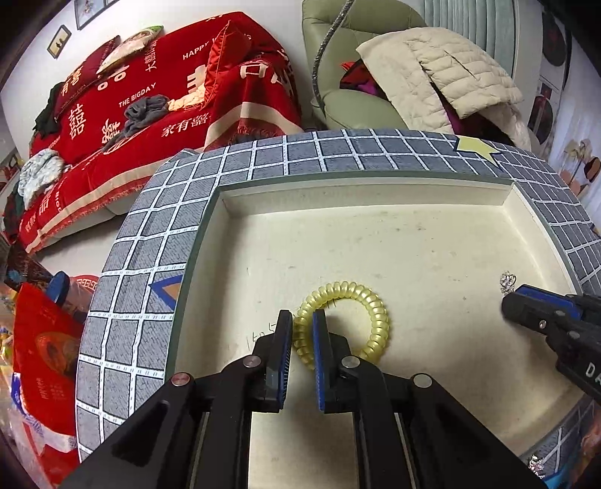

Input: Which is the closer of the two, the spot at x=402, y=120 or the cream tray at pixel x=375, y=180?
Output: the cream tray at pixel x=375, y=180
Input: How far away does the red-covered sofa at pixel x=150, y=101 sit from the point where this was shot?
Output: 31.5 inches
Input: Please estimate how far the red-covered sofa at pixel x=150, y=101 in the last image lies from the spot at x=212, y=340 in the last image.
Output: 52.0 inches
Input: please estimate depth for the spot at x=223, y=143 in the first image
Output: 26.6 inches
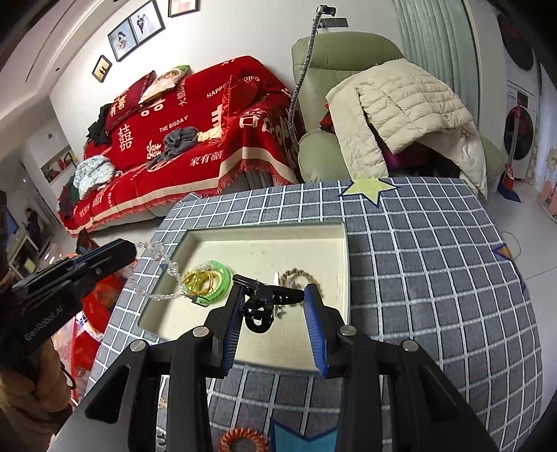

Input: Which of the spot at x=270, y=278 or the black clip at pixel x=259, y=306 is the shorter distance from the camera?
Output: the black clip at pixel x=259, y=306
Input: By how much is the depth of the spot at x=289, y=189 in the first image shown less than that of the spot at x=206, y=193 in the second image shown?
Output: 36.6 inches
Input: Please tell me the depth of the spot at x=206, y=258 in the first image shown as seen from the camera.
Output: 5.6 inches
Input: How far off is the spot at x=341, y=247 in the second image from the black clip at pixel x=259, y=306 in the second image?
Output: 9.1 inches
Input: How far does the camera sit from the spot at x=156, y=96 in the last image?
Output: 49.9 inches
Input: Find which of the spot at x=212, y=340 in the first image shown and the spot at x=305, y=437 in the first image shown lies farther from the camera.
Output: the spot at x=212, y=340 in the first image shown
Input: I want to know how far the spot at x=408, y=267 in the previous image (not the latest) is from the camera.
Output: 5.8 inches
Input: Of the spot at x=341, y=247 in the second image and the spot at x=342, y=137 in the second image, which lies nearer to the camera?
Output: the spot at x=341, y=247 in the second image
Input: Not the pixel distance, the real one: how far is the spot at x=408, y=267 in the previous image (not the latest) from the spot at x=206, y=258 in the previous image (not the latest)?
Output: 5.3 inches
